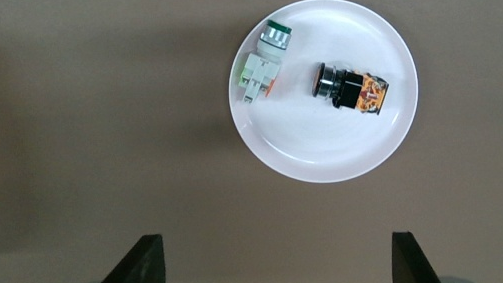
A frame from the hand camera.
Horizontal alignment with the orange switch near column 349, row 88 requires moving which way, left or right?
right
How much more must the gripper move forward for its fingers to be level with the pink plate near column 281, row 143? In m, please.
0.244
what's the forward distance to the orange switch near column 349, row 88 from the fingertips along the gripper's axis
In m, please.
0.206
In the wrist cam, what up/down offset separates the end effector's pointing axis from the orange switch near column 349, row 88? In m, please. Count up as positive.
+0.047
